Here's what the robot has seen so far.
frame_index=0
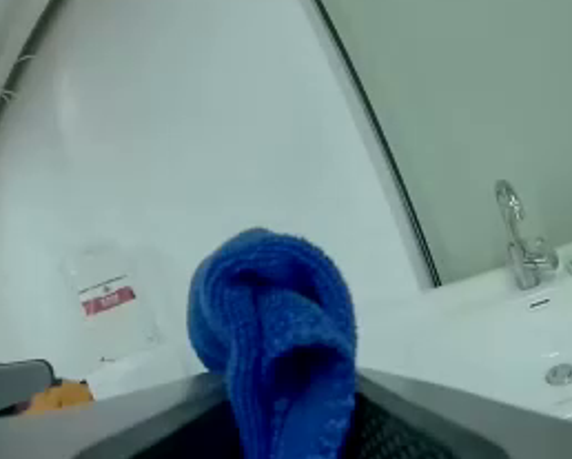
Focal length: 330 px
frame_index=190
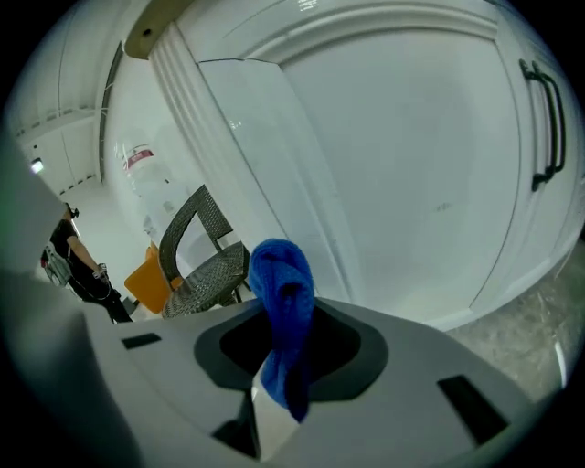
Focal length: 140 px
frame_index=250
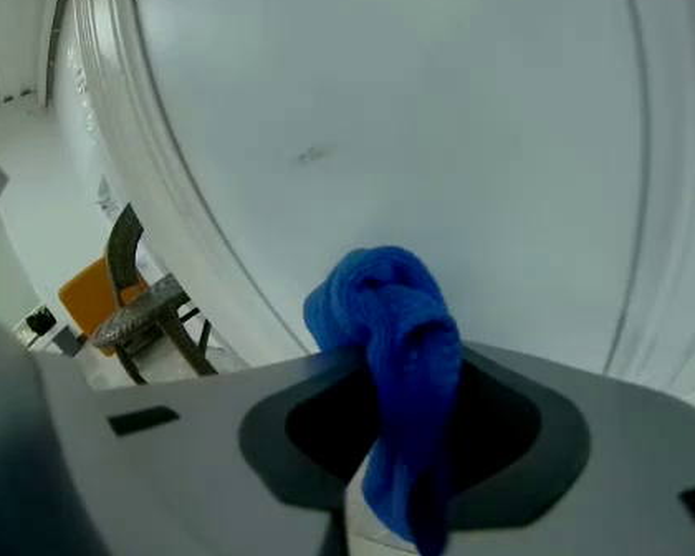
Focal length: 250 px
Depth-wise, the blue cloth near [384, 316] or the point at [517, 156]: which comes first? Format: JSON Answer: {"estimate": "point at [517, 156]"}
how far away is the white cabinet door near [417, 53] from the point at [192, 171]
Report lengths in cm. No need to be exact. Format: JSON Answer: {"estimate_cm": 11}
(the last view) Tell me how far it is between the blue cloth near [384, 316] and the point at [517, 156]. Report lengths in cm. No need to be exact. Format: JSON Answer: {"estimate_cm": 7}
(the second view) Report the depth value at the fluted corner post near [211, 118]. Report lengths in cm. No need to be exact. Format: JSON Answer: {"estimate_cm": 8}
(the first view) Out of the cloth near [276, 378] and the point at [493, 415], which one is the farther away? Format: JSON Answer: {"estimate": "cloth near [276, 378]"}
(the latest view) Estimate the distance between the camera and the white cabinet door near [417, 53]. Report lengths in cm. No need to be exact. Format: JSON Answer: {"estimate_cm": 5}
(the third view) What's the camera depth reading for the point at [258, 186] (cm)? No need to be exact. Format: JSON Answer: {"estimate_cm": 10}
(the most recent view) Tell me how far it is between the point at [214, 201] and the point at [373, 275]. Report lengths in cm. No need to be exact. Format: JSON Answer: {"estimate_cm": 9}
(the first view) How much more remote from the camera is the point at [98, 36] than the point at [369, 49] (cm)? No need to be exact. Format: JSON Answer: {"estimate_cm": 49}
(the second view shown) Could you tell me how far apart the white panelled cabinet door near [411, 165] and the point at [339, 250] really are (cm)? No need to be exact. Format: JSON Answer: {"estimate_cm": 9}
